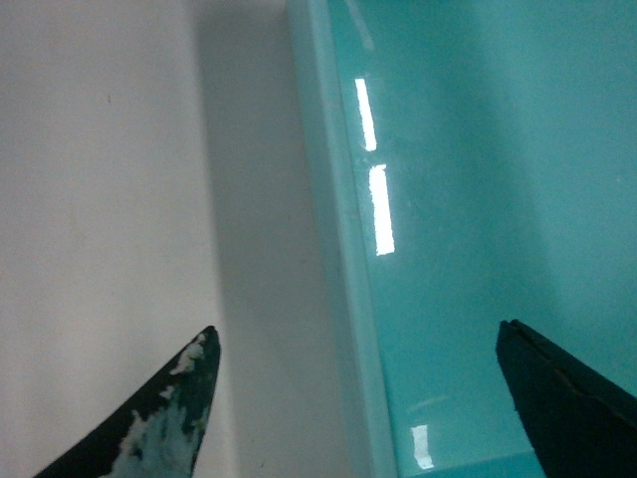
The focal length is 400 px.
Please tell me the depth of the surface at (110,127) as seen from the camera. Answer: 16.9 cm, roughly.
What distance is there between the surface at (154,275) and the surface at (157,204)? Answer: Approximately 3.5 cm.
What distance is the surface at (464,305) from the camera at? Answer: 16.5 cm or so.
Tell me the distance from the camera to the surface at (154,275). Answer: 15.1 cm.
